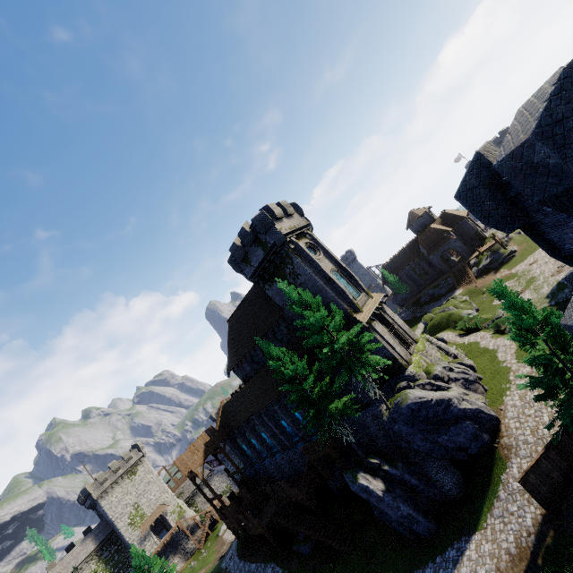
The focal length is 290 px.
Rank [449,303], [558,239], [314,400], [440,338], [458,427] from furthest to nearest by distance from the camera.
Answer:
[449,303] > [440,338] > [314,400] > [458,427] > [558,239]

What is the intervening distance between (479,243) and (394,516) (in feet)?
168

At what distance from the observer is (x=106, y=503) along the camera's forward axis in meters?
53.1

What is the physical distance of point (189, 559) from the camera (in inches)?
2119

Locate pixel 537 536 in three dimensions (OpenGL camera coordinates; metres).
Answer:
(13.61, -13.57, -15.53)

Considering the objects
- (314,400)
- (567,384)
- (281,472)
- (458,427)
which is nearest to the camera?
(567,384)

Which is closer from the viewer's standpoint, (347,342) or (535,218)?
(535,218)

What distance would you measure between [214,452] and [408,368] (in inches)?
1047

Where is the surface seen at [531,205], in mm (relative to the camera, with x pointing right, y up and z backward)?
(6140, 2032, -7184)

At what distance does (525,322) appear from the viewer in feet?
50.9

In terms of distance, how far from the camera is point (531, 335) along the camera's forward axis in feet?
51.9

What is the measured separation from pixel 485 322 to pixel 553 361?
2152 centimetres

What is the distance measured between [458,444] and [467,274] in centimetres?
3974

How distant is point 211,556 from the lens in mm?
48031

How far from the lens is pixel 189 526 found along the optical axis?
57031 mm

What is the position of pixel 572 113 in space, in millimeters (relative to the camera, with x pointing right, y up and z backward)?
(4969, 3009, -4977)

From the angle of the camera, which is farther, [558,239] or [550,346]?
[550,346]

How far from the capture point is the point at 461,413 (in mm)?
20656

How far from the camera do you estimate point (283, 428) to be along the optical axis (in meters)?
33.7

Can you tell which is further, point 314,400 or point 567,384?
point 314,400

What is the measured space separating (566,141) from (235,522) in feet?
139

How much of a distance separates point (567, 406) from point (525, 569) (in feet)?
29.3

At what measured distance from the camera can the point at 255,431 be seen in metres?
37.0
